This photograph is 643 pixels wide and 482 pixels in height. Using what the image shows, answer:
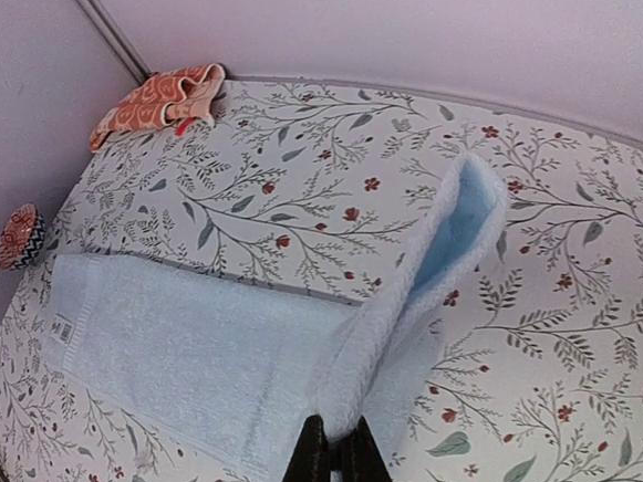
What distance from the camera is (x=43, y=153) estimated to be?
0.542 m

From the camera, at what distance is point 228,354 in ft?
1.113

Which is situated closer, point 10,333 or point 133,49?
point 10,333

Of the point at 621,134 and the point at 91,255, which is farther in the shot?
the point at 91,255

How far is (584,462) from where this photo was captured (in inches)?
8.27

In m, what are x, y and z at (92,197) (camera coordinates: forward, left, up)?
(0.521, 0.364, 0.068)

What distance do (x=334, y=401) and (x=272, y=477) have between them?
0.251 meters

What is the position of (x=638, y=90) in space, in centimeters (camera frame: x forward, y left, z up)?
(27.6, -33.2, 15.9)

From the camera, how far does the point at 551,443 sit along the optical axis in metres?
0.227

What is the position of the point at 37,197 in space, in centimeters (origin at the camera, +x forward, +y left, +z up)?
(55.1, 52.0, 7.8)

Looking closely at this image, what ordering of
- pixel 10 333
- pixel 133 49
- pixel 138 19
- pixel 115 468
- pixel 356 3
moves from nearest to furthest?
1. pixel 115 468
2. pixel 356 3
3. pixel 10 333
4. pixel 138 19
5. pixel 133 49

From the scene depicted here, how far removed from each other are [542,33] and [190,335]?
1.542ft

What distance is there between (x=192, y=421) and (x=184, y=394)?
0.095 ft

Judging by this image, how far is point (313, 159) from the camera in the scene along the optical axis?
1.378ft

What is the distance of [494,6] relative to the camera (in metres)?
0.294

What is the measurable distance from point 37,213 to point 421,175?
0.551m

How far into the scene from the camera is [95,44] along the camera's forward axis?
1.828 ft

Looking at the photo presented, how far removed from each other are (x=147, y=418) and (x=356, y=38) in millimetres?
489

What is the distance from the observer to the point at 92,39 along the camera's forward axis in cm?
54.6

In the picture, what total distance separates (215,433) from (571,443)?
306 millimetres

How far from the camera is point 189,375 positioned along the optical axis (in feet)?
1.114

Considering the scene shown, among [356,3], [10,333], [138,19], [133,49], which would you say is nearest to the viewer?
[356,3]

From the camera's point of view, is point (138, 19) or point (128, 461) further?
point (138, 19)
